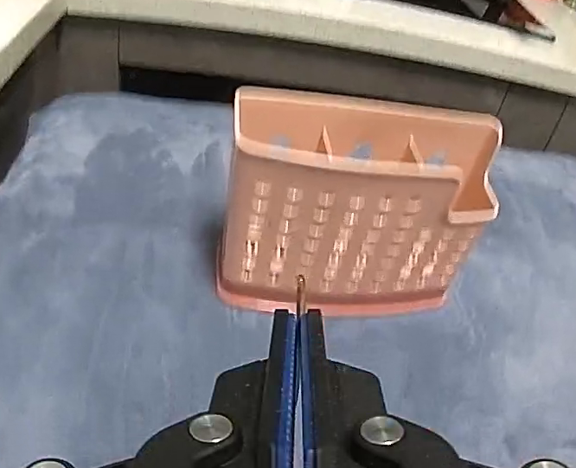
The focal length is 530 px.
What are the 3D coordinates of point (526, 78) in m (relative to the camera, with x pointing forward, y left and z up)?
(0.726, -0.363, 0.231)

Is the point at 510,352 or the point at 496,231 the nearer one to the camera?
the point at 510,352

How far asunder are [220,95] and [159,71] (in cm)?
9.8

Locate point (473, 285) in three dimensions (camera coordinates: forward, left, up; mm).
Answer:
(443, -161, -47)

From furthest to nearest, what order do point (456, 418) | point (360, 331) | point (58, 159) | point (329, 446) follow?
point (58, 159) > point (360, 331) > point (456, 418) > point (329, 446)

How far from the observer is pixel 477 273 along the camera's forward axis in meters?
0.455

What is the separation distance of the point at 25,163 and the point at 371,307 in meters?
0.334

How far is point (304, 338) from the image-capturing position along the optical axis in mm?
114

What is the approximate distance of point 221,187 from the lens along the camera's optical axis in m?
0.476

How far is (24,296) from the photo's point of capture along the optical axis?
14.16 inches

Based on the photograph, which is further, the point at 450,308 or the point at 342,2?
the point at 342,2

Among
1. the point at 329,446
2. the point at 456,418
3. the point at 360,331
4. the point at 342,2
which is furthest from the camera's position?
the point at 342,2

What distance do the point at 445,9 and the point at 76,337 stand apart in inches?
28.34

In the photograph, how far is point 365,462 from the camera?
79 millimetres

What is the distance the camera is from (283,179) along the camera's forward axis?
11.97 inches

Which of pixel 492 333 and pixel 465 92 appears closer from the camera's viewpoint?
pixel 492 333

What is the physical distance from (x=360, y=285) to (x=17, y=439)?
0.259 metres

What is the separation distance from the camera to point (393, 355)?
38.3cm

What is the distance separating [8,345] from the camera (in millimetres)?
329

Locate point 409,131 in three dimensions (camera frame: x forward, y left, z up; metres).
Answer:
(0.358, -0.084, 0.070)

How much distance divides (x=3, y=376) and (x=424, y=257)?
30.5 centimetres

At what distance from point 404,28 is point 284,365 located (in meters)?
0.677

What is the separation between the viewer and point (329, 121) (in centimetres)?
34.6
